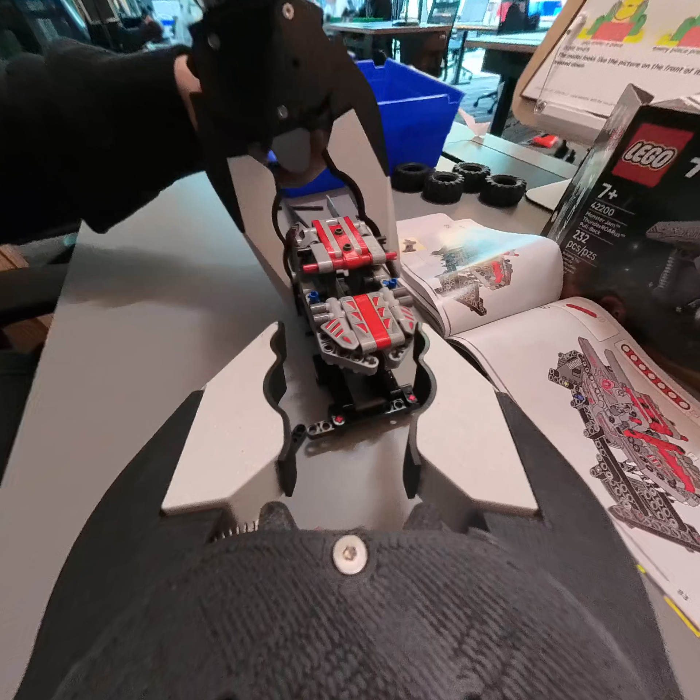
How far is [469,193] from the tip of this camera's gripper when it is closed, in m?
0.40

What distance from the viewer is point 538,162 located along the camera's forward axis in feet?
1.71

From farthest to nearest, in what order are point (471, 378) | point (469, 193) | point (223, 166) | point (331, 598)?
point (469, 193) > point (223, 166) > point (471, 378) > point (331, 598)

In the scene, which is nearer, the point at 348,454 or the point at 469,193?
the point at 348,454

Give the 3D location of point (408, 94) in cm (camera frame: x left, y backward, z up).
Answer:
(-10.2, -51.2, 44.4)

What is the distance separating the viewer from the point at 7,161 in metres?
0.22

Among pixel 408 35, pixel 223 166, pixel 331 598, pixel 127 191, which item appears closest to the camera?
pixel 331 598

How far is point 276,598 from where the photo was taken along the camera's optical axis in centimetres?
4.5

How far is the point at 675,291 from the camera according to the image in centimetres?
20.0

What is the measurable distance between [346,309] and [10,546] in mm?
214

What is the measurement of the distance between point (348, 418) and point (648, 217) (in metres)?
0.24

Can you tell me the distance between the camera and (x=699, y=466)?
0.18 metres

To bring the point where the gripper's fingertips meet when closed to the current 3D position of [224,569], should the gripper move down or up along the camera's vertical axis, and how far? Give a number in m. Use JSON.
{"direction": "down", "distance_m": 0.050}

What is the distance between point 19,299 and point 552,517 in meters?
0.51

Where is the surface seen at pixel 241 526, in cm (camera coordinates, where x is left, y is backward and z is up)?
(2.5, -6.6, -4.0)

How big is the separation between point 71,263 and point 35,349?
10.5 centimetres

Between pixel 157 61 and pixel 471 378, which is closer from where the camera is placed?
pixel 471 378

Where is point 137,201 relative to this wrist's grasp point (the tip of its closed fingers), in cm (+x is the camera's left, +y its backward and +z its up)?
(19.4, -11.6, 12.1)

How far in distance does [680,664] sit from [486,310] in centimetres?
20.8

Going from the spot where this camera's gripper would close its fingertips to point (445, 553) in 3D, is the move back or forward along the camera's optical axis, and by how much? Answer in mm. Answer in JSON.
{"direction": "back", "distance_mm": 103}

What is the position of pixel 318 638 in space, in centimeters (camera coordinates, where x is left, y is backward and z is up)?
(0.4, -4.1, -4.0)

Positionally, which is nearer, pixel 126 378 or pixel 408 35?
pixel 126 378

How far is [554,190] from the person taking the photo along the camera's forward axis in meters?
0.43

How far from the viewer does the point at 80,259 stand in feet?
1.08

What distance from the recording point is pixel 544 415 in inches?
7.68

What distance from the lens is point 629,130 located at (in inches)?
7.65

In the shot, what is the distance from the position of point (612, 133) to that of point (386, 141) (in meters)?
0.29
